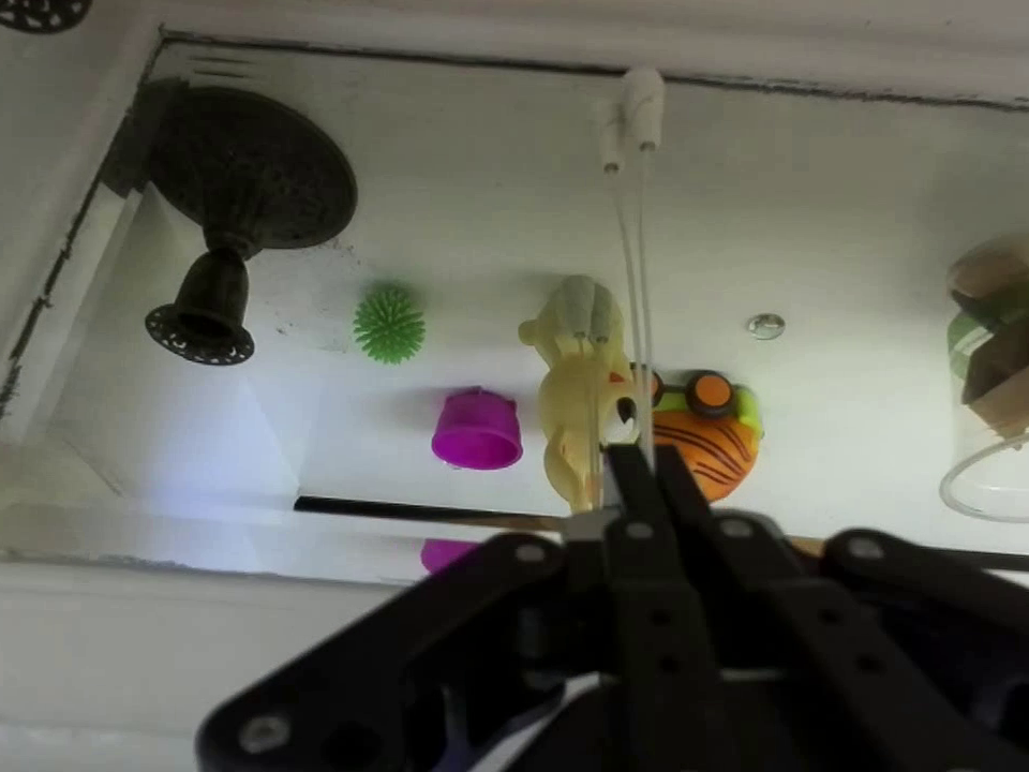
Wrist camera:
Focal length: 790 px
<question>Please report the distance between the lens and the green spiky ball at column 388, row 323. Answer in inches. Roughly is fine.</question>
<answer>16 in or so.</answer>
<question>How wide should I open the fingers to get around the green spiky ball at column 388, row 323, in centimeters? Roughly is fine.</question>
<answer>Looks like 4 cm.</answer>
